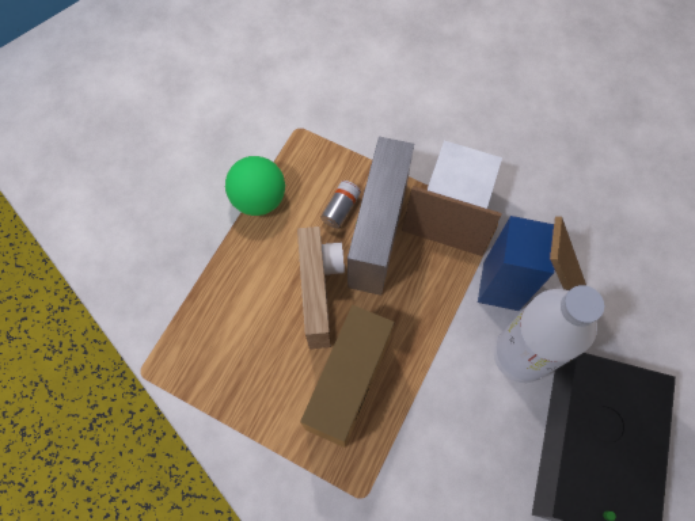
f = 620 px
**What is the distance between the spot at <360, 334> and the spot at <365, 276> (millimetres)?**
73 mm

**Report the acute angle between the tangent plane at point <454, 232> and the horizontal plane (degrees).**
79°

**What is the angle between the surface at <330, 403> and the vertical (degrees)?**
90°

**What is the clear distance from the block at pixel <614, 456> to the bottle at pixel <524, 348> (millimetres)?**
5 mm

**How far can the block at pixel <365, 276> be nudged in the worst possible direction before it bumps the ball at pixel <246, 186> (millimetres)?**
92 mm

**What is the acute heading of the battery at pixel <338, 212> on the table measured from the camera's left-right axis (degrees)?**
62°

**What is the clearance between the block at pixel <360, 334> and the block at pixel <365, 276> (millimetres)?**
40 mm

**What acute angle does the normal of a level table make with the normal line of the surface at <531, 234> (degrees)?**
0°

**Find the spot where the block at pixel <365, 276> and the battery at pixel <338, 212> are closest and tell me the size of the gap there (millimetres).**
11 mm

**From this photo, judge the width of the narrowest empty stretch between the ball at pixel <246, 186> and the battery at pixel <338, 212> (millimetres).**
47 mm

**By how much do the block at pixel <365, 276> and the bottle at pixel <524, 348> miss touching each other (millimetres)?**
132 mm

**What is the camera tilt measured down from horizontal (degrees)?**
69°

